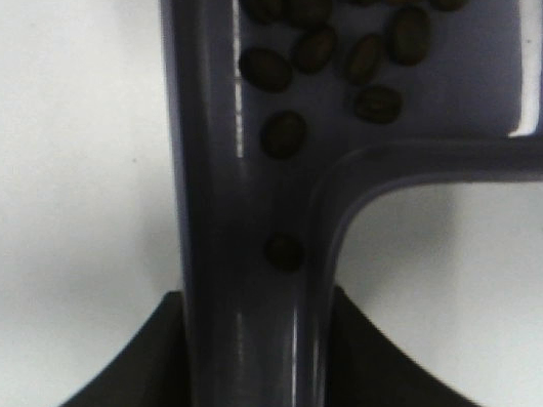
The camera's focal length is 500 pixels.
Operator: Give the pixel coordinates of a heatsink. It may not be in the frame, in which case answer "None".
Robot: None
Operator: Can I get the width of the coffee beans at <316, 45>, in centimetres? Round it. It may not be in the frame, in which case answer "None".
Robot: 1 cm
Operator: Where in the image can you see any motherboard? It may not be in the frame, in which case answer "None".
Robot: None
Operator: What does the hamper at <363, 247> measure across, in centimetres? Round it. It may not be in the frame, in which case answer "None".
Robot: None
